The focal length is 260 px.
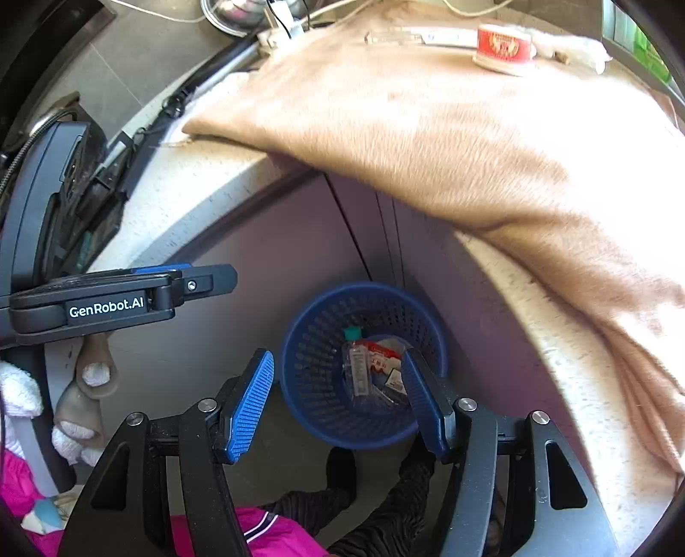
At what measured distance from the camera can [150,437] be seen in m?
0.056

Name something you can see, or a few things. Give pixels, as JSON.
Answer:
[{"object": "clear teal-capped bottle", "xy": [356, 369]}]

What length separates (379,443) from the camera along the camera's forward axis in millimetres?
304

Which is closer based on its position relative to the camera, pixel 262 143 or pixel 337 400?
pixel 262 143

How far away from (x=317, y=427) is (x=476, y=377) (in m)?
0.237

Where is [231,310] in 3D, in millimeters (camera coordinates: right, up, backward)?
(-169, -41, -395)

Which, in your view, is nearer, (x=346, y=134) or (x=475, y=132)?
(x=475, y=132)

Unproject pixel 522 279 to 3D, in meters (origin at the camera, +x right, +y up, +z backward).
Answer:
(0.090, 0.003, -0.106)

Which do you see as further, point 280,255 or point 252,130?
point 280,255

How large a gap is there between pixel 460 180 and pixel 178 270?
0.499 feet

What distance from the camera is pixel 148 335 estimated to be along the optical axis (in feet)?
1.056

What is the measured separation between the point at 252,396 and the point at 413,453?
0.837 m

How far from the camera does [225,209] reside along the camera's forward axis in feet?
0.731

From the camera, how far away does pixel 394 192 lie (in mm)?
139

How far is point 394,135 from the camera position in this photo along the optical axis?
140 mm

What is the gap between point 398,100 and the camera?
15.7cm

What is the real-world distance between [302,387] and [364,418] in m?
0.162

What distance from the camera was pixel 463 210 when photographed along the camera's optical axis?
0.379 feet
